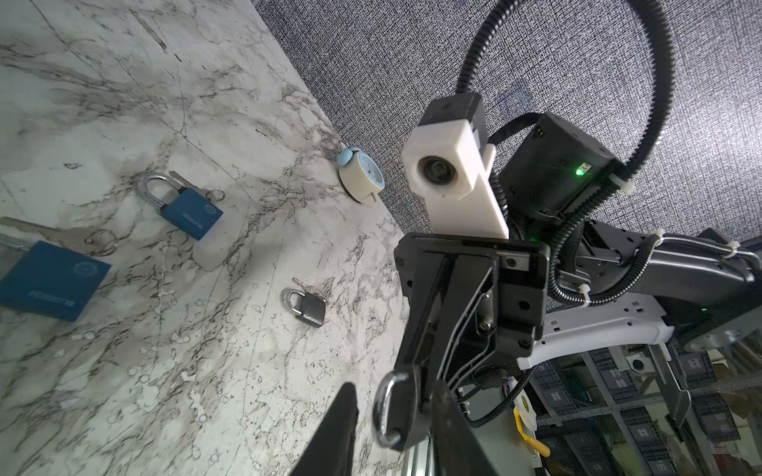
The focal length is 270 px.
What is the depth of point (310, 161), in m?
0.453
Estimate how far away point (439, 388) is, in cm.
8.5
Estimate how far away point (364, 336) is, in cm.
37.5
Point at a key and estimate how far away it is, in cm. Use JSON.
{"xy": [93, 242], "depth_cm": 18.5}
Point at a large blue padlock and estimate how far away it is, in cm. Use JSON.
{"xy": [191, 212], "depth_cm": 23.8}
